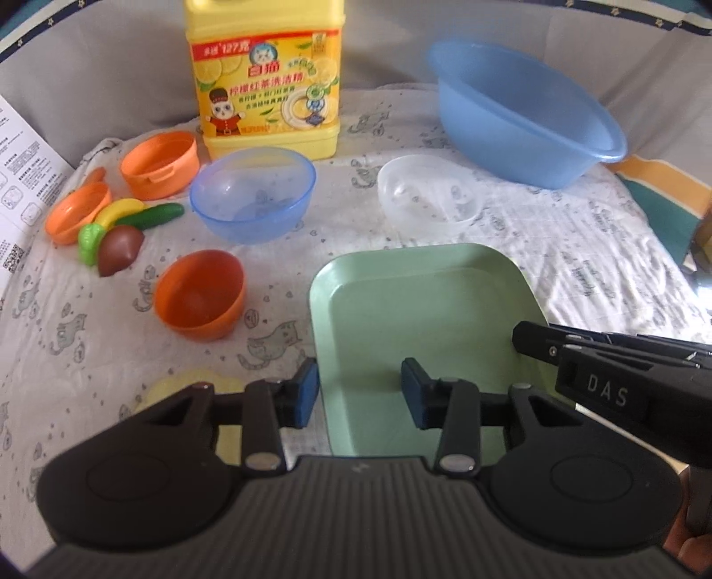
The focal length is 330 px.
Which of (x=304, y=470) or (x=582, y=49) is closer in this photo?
(x=304, y=470)

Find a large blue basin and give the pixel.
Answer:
[525, 112]

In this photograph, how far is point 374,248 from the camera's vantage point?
26.3cm

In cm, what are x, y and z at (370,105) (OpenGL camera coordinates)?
(1.4, 23.0, -38.0)

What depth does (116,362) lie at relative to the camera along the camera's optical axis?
0.188 meters

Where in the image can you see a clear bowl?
(430,196)

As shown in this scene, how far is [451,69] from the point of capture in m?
0.360

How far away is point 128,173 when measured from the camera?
0.276 m

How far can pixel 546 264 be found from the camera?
0.877ft

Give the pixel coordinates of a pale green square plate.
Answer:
[423,312]

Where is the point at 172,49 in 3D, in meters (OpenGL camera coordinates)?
(-0.253, 0.320, -0.308)

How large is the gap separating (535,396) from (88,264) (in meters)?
0.340

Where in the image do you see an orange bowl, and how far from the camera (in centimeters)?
(200, 294), 21.5 centimeters

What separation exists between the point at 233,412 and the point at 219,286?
14.4cm

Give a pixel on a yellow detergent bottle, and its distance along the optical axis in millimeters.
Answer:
(267,76), 248 millimeters

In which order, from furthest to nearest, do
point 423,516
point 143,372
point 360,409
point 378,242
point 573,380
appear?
point 378,242 > point 143,372 > point 360,409 > point 573,380 > point 423,516

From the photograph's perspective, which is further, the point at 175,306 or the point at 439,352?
the point at 175,306

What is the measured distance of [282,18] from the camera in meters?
0.207

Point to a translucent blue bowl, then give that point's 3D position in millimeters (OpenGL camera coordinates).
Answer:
[254, 201], at (-96, 77, -285)

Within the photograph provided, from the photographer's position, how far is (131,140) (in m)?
0.354

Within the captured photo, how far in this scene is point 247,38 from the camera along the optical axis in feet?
0.704

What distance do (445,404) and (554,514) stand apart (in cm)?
6.1

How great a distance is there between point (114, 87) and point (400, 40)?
429 millimetres
